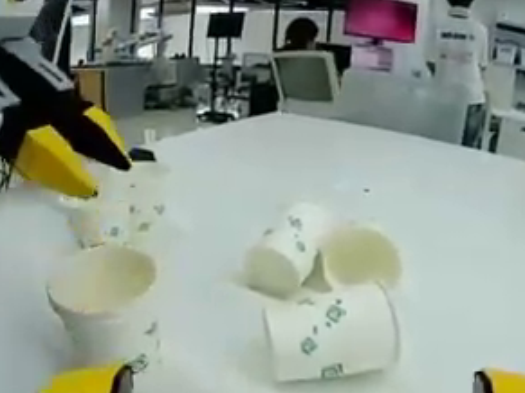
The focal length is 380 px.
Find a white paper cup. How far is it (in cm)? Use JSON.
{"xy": [359, 256], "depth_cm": 34.3}
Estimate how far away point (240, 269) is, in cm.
39.0
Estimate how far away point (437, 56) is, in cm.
216.2
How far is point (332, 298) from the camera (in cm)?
25.4
